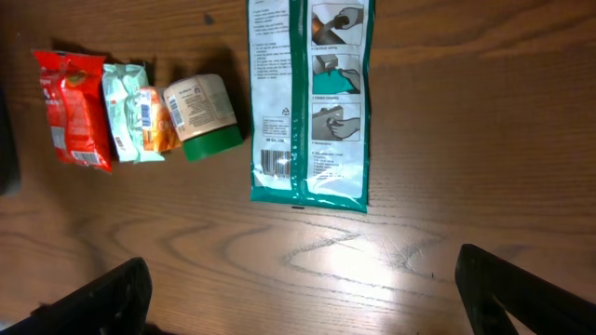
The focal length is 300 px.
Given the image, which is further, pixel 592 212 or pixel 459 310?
pixel 459 310

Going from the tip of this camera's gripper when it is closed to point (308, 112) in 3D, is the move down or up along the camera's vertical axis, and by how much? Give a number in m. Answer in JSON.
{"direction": "up", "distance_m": 0.092}

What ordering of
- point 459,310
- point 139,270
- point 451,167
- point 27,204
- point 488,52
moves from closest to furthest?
point 139,270, point 488,52, point 451,167, point 459,310, point 27,204

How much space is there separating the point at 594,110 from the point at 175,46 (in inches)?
16.99

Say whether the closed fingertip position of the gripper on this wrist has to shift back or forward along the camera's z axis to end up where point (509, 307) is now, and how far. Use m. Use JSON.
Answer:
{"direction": "back", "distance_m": 0.022}

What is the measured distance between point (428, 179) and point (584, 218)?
0.136m

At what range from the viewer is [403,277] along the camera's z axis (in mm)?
341

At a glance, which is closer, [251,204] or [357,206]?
[357,206]

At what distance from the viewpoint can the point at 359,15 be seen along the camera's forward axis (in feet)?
0.946

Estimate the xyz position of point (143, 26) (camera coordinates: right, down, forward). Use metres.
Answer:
(-0.192, -0.178, 0.382)

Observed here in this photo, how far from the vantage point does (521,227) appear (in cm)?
29.1

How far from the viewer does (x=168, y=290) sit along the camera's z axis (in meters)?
0.472

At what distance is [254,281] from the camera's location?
412mm

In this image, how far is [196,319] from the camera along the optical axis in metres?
0.464

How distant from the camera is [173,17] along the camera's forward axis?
1.200 feet

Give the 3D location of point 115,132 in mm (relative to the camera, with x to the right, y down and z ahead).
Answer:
(-239, -45, 401)

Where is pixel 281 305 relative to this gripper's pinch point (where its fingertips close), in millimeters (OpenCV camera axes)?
(-18, 153, 311)

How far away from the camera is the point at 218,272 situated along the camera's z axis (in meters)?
0.429

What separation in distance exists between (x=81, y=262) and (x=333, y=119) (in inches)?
20.41

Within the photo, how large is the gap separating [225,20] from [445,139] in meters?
0.271

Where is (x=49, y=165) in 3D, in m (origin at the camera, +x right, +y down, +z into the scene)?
(-0.411, -0.001, 0.501)

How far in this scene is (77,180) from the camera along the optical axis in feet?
1.593

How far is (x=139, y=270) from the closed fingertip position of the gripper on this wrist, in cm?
4.7

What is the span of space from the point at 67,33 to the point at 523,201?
1.979 ft

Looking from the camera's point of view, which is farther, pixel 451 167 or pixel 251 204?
pixel 251 204

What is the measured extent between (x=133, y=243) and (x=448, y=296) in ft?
1.469

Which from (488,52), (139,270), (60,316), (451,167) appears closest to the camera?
(60,316)
